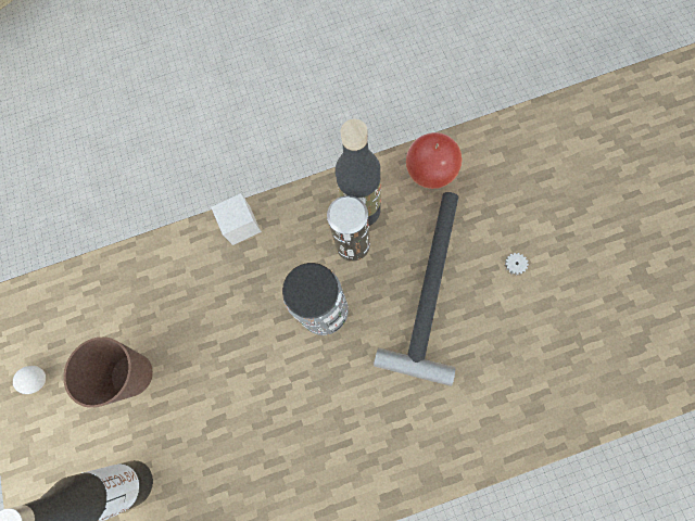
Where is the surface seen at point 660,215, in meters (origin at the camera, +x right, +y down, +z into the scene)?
(0.473, -0.068, 0.714)

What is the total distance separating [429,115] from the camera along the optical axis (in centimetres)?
165.6

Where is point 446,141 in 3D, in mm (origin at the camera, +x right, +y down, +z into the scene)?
(145, -174, 690)

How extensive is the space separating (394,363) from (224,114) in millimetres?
1355

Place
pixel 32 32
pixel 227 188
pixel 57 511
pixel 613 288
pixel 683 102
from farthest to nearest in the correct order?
pixel 32 32, pixel 227 188, pixel 683 102, pixel 613 288, pixel 57 511

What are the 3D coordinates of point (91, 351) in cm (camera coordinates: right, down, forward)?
(-34.9, 12.4, 64.5)

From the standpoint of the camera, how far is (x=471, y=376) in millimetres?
667

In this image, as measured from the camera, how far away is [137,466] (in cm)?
64.2

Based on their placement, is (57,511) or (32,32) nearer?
(57,511)

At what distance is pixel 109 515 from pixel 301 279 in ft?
1.18

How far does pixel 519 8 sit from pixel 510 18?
5.9cm

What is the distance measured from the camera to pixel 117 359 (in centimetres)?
69.9

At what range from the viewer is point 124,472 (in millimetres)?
603

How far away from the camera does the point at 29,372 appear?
675mm

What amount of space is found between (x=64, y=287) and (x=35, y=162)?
1247 millimetres

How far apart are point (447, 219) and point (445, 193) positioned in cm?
4.4

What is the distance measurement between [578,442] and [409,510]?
0.24 meters

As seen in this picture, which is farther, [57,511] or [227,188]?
[227,188]

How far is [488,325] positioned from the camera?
0.69m

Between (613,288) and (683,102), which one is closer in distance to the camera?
(613,288)

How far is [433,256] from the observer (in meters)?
0.69

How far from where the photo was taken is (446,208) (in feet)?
2.34

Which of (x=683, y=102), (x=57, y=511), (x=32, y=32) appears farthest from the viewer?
(x=32, y=32)
